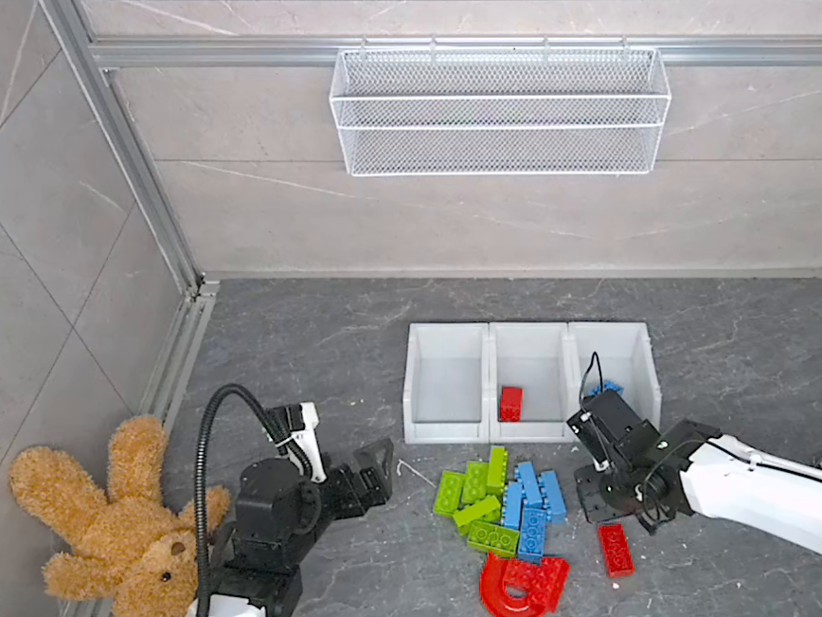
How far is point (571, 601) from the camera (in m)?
0.870
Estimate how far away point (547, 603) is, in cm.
83.9
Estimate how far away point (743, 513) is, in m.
0.589
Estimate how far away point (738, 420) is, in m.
1.039
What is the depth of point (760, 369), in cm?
111.1
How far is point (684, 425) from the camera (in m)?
0.673
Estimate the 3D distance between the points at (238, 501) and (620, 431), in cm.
37.8
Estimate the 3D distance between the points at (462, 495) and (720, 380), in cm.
45.1
